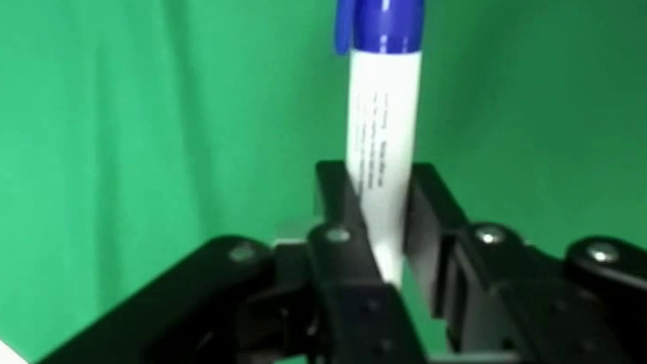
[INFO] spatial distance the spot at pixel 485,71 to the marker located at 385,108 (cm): 12.7
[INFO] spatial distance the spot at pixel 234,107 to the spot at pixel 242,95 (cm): 0.7
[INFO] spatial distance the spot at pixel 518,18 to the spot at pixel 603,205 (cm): 8.5
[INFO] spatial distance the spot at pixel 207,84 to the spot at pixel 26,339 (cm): 18.7
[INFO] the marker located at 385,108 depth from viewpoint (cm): 15.2
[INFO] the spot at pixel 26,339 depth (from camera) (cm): 36.0
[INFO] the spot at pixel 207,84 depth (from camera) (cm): 28.2
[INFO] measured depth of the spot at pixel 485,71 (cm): 26.6
